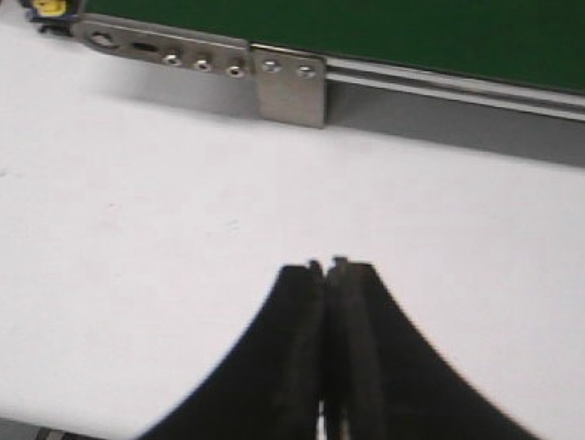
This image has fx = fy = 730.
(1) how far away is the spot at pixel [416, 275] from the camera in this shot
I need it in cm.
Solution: The depth is 35.1cm.
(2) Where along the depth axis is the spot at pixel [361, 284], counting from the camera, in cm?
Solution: About 11.4cm.
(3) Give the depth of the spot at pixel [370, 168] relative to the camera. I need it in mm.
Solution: It's roughly 369mm from the lens.
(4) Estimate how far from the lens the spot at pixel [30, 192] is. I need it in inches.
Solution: Looks like 14.6in.
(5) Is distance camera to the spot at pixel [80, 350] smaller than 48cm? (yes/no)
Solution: yes
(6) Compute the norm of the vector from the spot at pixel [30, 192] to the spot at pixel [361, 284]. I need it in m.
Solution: My estimate is 0.294m.
